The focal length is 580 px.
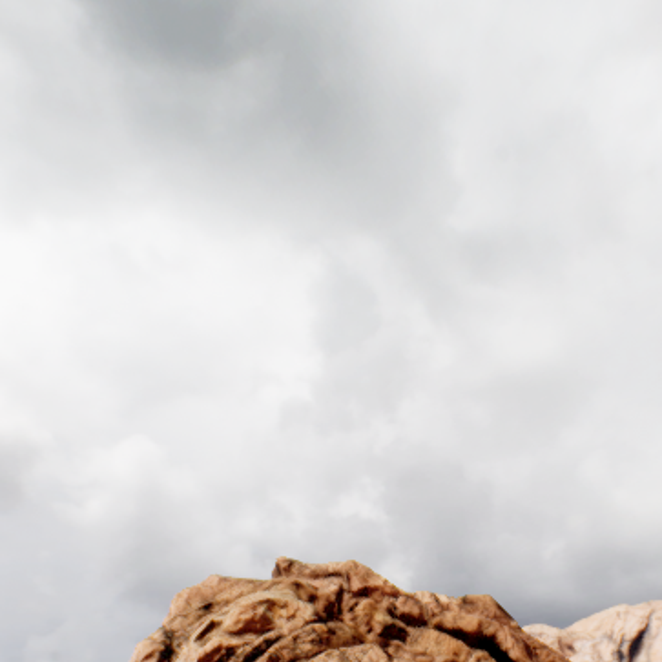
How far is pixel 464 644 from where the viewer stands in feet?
111

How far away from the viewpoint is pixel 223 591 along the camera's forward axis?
35799mm

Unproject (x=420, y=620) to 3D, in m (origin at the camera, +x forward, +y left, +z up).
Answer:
(34.99, -5.87, -19.85)

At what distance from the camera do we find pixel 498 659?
113ft

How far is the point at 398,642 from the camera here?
1303 inches

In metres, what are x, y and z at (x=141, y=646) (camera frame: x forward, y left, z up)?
(30.38, 10.03, -17.66)

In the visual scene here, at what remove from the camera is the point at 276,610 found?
3177 centimetres

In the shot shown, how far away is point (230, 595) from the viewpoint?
115 ft

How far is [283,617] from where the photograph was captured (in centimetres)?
3154

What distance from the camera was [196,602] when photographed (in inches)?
1363

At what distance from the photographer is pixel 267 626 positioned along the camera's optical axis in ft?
101
